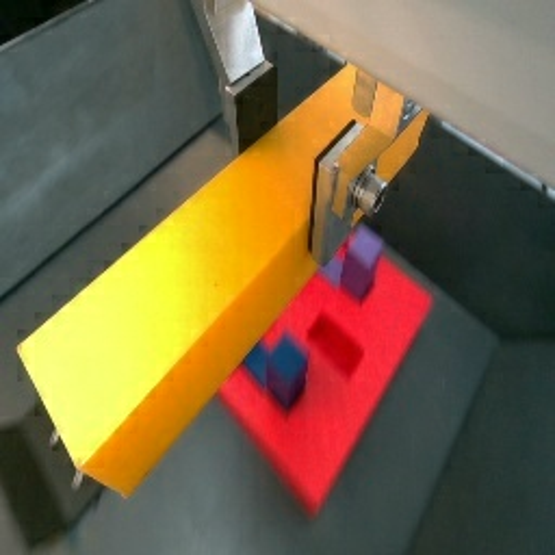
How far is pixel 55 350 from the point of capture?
111mm

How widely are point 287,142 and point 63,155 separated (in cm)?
47.5

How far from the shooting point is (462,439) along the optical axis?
38.7cm

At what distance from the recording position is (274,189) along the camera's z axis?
14.7 centimetres

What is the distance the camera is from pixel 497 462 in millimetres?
338

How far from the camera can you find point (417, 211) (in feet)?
1.471

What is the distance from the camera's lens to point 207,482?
375mm

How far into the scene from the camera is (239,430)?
0.399 metres

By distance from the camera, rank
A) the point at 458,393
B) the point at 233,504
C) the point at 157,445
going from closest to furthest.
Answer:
the point at 157,445 → the point at 233,504 → the point at 458,393

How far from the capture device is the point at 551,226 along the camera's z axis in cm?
34.8

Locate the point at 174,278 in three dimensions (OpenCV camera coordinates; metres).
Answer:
(-0.036, 0.000, 0.124)

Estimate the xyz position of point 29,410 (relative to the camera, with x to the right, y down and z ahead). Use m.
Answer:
(-0.293, 0.122, 0.406)

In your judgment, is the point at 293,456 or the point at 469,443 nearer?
the point at 293,456

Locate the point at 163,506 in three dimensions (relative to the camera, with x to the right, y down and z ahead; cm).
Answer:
(-11.7, 18.7, 36.5)

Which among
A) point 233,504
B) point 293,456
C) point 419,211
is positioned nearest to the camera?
point 293,456

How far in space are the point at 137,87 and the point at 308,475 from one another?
0.510 metres

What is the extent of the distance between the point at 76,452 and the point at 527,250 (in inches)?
17.47

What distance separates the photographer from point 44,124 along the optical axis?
0.486 meters

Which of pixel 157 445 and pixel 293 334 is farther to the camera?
pixel 293 334

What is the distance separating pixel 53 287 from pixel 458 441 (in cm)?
55.7

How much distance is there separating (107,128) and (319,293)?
390mm

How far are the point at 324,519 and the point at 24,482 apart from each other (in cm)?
32.0

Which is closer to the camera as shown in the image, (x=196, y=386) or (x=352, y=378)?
(x=196, y=386)
